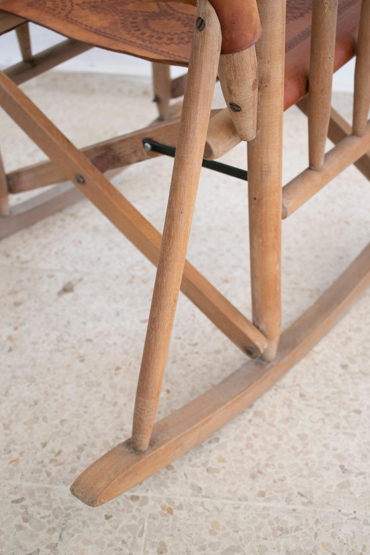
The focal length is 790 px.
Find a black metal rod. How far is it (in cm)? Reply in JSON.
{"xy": [204, 162], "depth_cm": 98.2}
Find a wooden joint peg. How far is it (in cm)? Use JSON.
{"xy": [240, 90], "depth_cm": 80.2}
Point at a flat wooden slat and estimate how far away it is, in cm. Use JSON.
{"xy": [102, 154], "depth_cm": 110.6}
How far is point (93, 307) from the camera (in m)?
1.266
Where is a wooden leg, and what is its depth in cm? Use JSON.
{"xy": [162, 88], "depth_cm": 154.1}
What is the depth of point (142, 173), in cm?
165.3
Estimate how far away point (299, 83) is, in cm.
93.5
